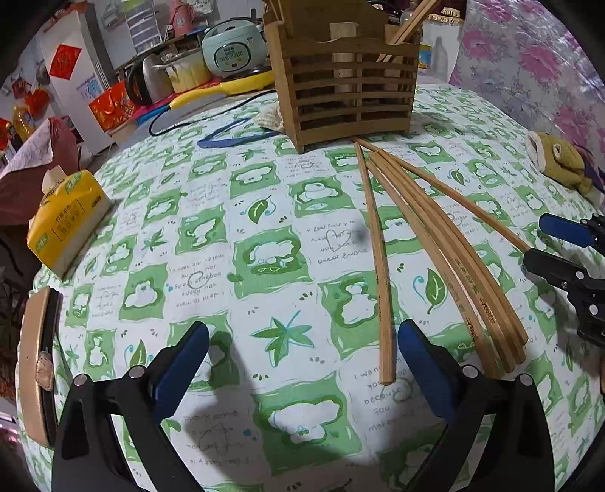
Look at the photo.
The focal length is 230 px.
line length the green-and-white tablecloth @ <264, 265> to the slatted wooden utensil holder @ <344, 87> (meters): 0.181
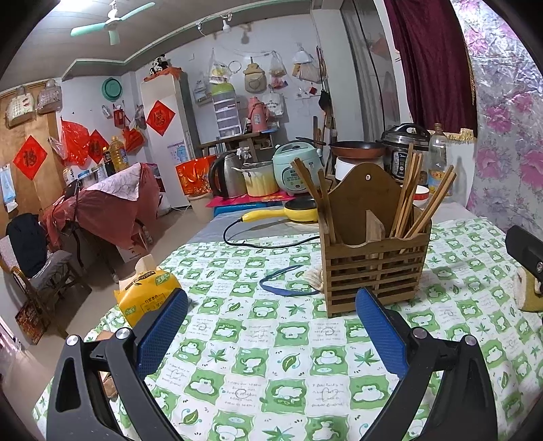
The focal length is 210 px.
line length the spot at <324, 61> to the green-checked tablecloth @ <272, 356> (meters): 2.396
